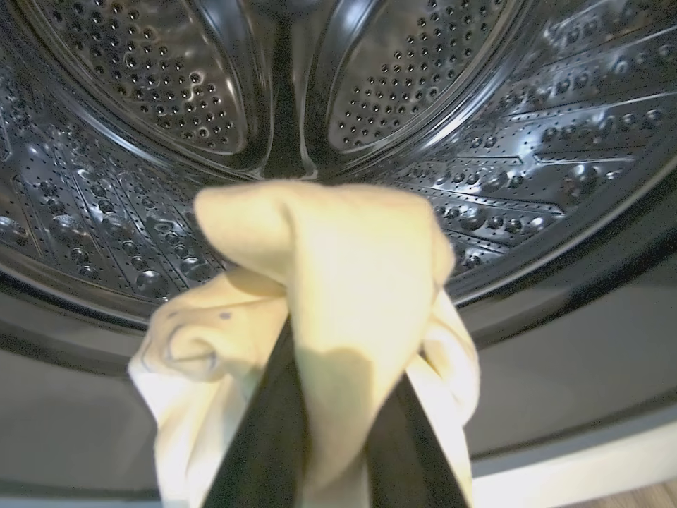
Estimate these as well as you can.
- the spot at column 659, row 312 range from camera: 11.9 cm.
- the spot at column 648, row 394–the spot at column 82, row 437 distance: 21.4 cm.
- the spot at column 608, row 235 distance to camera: 13.8 cm.
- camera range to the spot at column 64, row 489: 12.1 cm.
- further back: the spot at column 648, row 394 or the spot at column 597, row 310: The spot at column 597, row 310.
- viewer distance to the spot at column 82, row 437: 13.5 cm.
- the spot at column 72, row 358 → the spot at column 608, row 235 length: 23.9 cm.
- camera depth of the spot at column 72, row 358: 15.4 cm.
